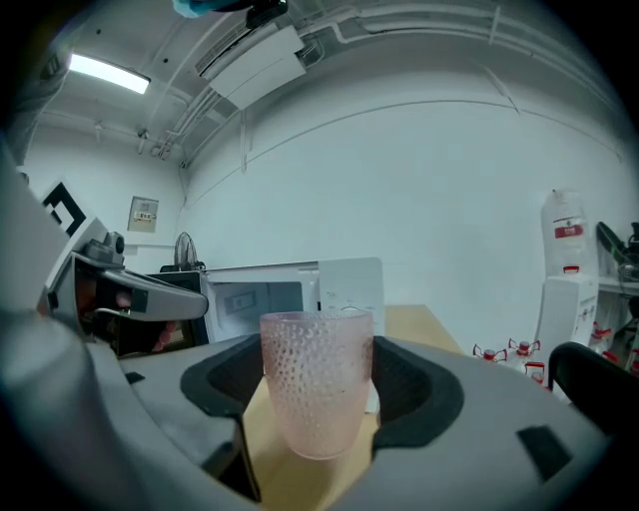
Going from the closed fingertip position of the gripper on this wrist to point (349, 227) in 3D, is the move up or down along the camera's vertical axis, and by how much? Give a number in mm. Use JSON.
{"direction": "up", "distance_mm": 255}

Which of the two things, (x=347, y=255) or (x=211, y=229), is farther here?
(x=211, y=229)

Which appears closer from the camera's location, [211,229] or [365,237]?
[365,237]

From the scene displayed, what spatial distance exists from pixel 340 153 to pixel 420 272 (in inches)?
36.32

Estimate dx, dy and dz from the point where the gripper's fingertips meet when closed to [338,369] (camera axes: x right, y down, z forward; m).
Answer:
(0.017, 0.001, -0.041)

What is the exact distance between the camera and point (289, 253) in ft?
3.51

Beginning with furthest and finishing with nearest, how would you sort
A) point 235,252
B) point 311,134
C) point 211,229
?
point 211,229, point 235,252, point 311,134

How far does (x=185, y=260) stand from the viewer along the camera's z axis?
1.16 metres

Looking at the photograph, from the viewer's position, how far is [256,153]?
1.25 m

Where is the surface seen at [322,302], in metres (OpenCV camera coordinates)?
(0.004, 0.055, 0.191)

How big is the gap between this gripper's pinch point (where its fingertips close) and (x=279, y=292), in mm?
486

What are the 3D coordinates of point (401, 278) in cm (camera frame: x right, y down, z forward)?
(45.5, 10.3, 77.1)

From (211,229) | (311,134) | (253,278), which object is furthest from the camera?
(211,229)

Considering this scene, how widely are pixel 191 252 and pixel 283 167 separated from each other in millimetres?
1097

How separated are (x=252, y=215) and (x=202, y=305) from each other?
1.28m

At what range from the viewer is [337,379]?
0.06 metres

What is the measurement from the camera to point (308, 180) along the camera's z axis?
1.01 m

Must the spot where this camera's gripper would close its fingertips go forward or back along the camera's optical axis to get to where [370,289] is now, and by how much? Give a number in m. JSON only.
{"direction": "forward", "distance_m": 0.064}

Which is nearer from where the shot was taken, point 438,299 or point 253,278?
point 253,278

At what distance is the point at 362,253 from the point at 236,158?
169.6 cm

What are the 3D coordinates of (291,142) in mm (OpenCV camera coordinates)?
(-243, -1006, 1081)

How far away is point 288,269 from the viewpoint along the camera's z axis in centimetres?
24.2

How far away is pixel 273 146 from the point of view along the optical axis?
3.808 feet

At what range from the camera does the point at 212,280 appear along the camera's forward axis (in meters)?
0.32

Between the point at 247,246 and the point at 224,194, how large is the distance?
0.76 metres

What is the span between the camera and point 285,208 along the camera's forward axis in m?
1.09

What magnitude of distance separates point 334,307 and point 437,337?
424 mm
